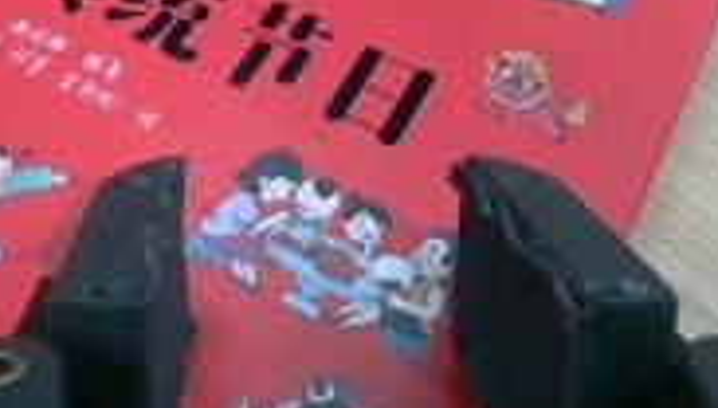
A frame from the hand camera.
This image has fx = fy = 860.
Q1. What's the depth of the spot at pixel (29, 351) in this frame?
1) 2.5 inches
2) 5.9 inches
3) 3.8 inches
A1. 1) 2.5 inches

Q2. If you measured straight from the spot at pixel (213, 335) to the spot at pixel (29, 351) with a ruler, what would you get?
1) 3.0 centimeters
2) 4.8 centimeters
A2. 2) 4.8 centimeters

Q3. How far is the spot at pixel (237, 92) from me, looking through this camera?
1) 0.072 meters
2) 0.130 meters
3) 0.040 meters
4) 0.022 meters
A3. 2) 0.130 meters

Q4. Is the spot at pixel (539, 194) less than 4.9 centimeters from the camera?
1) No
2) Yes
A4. 1) No

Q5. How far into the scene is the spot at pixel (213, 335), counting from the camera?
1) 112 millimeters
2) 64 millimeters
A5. 1) 112 millimeters

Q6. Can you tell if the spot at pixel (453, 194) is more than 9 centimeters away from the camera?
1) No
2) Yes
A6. 2) Yes

